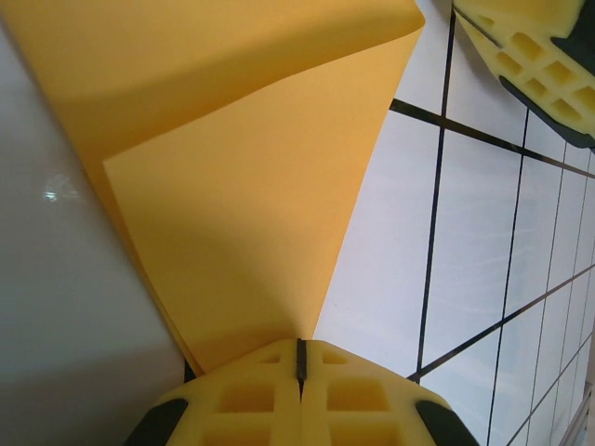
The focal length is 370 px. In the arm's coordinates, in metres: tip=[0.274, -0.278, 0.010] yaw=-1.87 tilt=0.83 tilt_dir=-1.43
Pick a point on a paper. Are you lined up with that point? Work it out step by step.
Paper: at (243, 186)
Spot straight below the gripper: (290, 353)
Offset right in the picture ≈ -0.016 m
Offset up in the picture ≈ 0.044 m
Picture right, in the arm's axes = (cos(yaw), sin(yaw)) = (cos(-1.87), sin(-1.87)) = (-0.295, -0.956)
Picture up, in the arm's axes = (-sin(yaw), cos(yaw)) = (0.956, -0.295)
Move = offset right × picture right + offset up × picture up = -0.016 × (-0.295, -0.956) + 0.044 × (0.956, -0.295) = (0.047, 0.002) m
Target = tip + move = (0.274, -0.278) + (0.047, 0.002) = (0.321, -0.276) m
Length of the move = √(0.047² + 0.002²) = 0.047 m
Lined up (within 0.02 m)? 0.047 ≥ 0.02, so no
